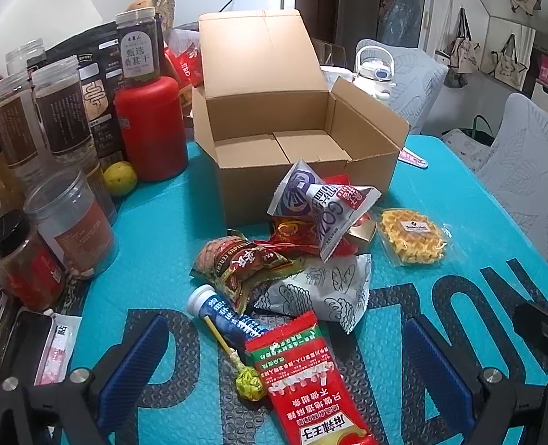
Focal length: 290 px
Q: Which is the far one, the wrapped waffle at pixel (412, 236) or the open empty cardboard box at pixel (284, 145)? Tell me briefly.
A: The open empty cardboard box is more distant.
Q: Quick one: the red canister at pixel (152, 127) or the white printed bag at pixel (331, 294), which is farther out from the camera? Tell me briefly.
A: The red canister is further.
Q: How far away does the green lollipop at pixel (248, 384) sit from the point where this was shot? [cm] Tell me briefly.
A: That's 18.8 cm.
Q: Say how far the red packet at pixel (312, 387) is from the open empty cardboard box at pixel (284, 145). [cm] Tell me briefly.
A: Around 41.0 cm.
Q: Distance from camera to the red packet at pixel (312, 387): does it exceed 14 cm? Return a boolean.
A: true
Q: What depth would a depth sensor at the camera report for the surface at (514, 251)? [cm] Tell me briefly.
A: About 31.5 cm.
